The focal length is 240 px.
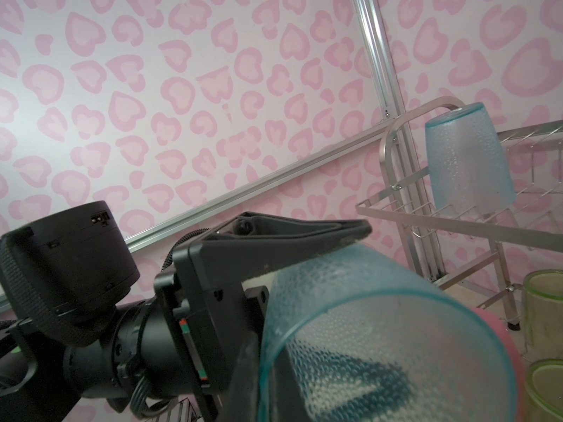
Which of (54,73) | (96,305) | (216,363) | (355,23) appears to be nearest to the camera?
(216,363)

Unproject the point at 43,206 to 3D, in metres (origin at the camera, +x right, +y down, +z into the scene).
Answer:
(-0.490, -0.009, 0.443)

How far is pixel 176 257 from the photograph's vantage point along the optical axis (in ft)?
0.321

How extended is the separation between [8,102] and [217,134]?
0.395 m

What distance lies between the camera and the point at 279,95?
552mm

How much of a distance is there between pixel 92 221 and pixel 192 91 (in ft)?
1.464

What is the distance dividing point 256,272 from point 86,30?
0.618 meters

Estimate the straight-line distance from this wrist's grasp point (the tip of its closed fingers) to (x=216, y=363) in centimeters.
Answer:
2.6

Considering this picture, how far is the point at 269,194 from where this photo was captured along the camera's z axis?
57.4 centimetres

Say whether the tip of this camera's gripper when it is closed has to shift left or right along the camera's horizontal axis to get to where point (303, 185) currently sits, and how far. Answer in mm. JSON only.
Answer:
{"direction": "right", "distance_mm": 62}

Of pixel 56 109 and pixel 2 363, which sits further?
pixel 56 109

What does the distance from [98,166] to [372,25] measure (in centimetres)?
67.5

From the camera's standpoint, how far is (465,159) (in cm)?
29.4

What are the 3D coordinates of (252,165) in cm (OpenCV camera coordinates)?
(-7.0, -9.9, 55.3)

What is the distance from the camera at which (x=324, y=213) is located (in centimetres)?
61.6

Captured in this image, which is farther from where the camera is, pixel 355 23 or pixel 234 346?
pixel 355 23

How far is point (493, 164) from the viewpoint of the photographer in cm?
29.0

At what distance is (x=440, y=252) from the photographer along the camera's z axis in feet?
2.217

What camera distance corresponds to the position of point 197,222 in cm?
49.7

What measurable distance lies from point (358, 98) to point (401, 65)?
104 millimetres

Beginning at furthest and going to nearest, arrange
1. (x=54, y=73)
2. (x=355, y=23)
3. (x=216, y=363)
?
(x=355, y=23) → (x=54, y=73) → (x=216, y=363)

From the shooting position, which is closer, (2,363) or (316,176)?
(2,363)

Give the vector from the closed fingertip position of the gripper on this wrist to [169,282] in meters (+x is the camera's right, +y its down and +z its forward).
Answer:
(-0.042, -0.020, 0.010)

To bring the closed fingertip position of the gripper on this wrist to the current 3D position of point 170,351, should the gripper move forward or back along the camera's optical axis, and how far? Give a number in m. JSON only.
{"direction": "forward", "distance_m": 0.024}

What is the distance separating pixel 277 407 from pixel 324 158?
540 millimetres

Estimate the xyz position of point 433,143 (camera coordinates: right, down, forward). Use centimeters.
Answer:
(18.9, -7.9, 31.5)

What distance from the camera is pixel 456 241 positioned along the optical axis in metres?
0.619
